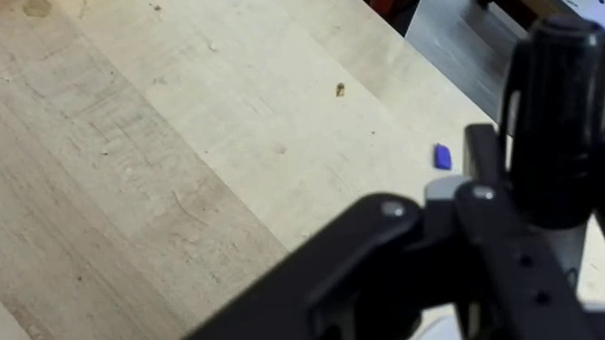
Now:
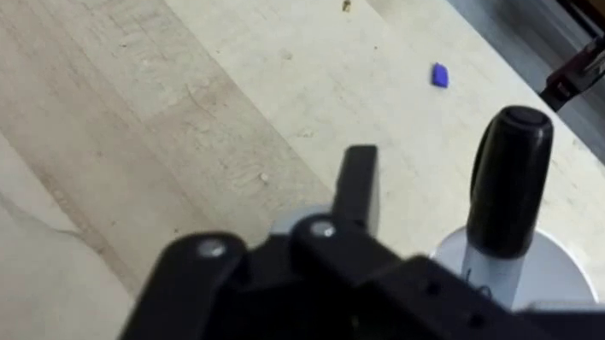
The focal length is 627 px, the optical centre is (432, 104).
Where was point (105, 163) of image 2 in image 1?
[87, 288]
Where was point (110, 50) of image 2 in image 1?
[91, 160]
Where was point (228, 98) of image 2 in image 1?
[219, 202]
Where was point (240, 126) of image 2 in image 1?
[233, 231]
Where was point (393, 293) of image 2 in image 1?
on the gripper
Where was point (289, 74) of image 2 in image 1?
[283, 170]
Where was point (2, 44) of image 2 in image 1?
out of view
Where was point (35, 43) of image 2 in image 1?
[9, 159]
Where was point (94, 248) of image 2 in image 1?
out of view
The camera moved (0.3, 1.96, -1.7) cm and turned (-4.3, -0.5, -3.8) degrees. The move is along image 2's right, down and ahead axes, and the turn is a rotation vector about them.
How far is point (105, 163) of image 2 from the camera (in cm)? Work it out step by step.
In image 1: (87, 288)
Lens distortion: small
Without the rotation = (87, 288) rotated by (4.3, 0.5, 3.8) degrees = (90, 215)
Disparity in y = 215 - 163 = 52 px
Pixels from centre = 215 - 104 = 111 px
Depth = (focal length * move down - pixels from centre * move ahead) / disparity = (627 * 1.96 - 111 * (-1.7)) / 52 = (1228.92 - (-188.7)) / 52 = 1417.62 / 52 = 27.3 cm
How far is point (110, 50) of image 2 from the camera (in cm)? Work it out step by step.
In image 1: (91, 160)
Lens distortion: small
Without the rotation = (91, 160) rotated by (4.3, 0.5, 3.8) degrees = (98, 90)
Disparity in y = 90 - 50 = 40 px
Pixels from centre = 90 - 104 = -14 px
Depth = (focal length * move down - pixels from centre * move ahead) / disparity = (627 * 1.96 - (-14) * (-1.7)) / 40 = (1228.92 - 23.8) / 40 = 1205.12 / 40 = 30.1 cm
